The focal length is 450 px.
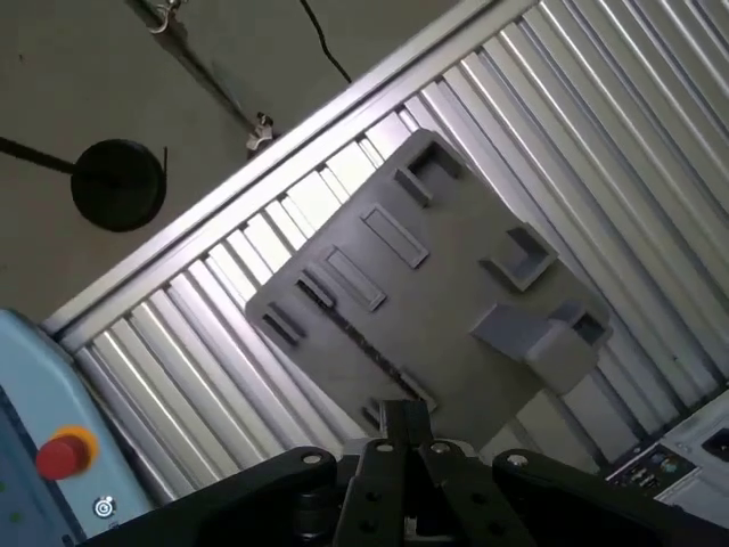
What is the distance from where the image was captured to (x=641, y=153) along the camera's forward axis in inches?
14.18

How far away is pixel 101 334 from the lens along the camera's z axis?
0.36 meters

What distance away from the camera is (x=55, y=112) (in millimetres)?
1167

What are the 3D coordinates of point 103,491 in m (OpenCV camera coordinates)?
(-0.196, 0.159, 0.333)

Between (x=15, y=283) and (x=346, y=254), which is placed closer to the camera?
(x=346, y=254)

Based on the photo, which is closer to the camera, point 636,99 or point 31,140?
point 636,99

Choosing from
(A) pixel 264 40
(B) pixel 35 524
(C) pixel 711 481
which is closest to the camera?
(C) pixel 711 481

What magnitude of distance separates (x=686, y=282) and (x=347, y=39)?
1.05 m

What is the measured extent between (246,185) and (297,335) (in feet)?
0.42

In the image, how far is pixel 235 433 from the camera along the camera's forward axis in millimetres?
365

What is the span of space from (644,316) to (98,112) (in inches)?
51.57

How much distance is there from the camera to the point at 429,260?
0.35 meters

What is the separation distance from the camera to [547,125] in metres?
0.36

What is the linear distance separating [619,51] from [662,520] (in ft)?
1.26

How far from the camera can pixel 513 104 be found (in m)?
0.36

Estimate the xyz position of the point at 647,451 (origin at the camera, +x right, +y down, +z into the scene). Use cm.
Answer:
(22.4, 13.8, 35.3)

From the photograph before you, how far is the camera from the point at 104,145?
113.2cm
